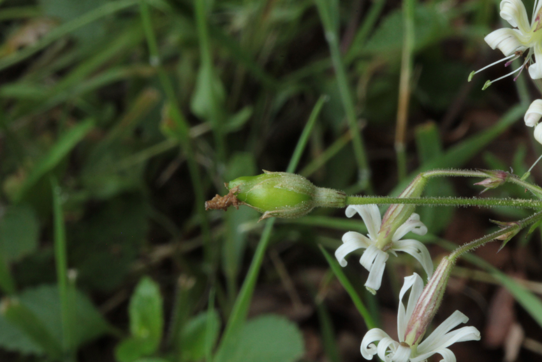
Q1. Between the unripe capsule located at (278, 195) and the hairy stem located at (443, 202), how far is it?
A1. 2.8 cm

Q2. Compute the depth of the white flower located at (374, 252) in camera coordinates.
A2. 13.1 cm

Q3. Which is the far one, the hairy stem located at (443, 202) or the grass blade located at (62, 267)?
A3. The grass blade

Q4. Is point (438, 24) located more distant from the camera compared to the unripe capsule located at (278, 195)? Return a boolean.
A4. True

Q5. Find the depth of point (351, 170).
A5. 23.9 cm

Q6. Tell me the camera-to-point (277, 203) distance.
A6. 12.7 cm

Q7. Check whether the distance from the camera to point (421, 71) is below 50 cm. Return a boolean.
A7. True

